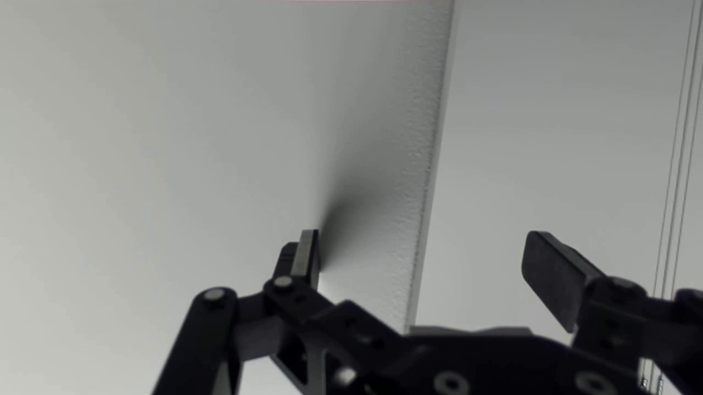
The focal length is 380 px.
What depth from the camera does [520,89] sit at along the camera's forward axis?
0.69m

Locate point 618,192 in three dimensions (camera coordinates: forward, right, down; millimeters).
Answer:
(720, 522, -8)

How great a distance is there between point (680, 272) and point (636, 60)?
41.7 centimetres

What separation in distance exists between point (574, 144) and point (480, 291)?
1.081 ft

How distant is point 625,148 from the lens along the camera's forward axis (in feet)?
2.35

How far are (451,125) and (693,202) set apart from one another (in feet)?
1.63

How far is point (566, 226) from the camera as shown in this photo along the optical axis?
0.72 meters

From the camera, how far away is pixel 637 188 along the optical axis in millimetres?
721

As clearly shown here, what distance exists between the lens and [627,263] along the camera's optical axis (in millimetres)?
728

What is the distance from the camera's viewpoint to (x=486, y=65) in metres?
0.67

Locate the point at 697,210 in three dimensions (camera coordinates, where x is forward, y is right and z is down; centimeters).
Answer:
(72.4, 67.6, 2.7)

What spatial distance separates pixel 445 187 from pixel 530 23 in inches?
12.80

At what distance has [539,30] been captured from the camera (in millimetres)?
668

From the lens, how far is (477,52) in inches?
26.06

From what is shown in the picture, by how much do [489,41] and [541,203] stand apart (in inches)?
12.36

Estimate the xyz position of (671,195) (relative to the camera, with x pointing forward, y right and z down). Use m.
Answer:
(0.717, 0.621, -0.004)

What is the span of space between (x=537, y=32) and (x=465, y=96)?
170 millimetres

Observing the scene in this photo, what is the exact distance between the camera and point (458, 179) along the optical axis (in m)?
0.68
